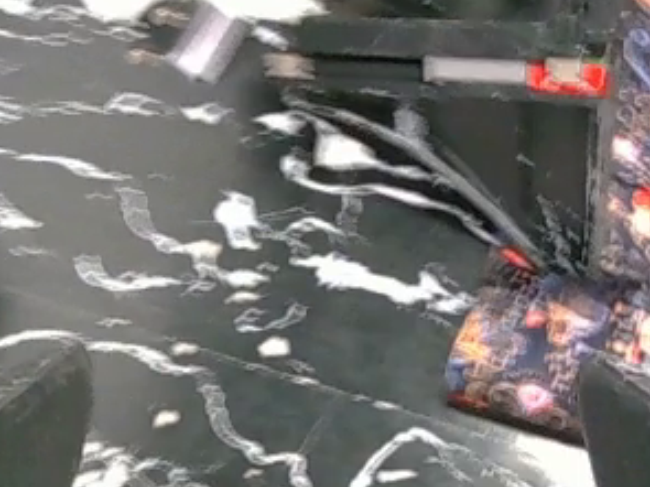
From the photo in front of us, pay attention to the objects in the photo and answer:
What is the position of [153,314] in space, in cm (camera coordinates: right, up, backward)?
(-6.7, -2.8, -33.7)

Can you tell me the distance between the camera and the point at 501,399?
26.6 centimetres

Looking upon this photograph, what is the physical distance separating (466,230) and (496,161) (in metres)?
0.051

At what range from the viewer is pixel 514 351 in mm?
262

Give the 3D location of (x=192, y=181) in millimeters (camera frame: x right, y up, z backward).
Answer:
(-53, 25, -350)

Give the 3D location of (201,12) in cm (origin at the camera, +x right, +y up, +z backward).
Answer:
(-4.0, 7.5, -28.4)

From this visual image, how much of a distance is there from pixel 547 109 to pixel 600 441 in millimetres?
133

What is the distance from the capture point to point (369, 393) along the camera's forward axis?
310 millimetres

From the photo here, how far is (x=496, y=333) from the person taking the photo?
26.5 cm

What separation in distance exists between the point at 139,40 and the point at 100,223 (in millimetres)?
87

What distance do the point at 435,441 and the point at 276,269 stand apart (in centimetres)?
8.8

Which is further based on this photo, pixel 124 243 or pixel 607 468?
pixel 124 243

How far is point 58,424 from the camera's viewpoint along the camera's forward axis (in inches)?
5.29

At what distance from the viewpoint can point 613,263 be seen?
0.303 metres

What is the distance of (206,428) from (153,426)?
21 millimetres

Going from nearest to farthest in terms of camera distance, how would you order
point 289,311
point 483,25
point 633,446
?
point 633,446 → point 483,25 → point 289,311

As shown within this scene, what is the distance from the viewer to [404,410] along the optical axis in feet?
1.003

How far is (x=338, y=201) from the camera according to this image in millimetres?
334

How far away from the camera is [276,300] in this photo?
32.8cm

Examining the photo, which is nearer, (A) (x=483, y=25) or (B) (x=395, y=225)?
(A) (x=483, y=25)

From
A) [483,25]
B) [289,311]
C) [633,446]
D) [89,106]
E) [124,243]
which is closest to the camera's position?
[633,446]

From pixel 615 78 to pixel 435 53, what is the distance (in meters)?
0.053

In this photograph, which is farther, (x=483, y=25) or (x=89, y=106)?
(x=89, y=106)
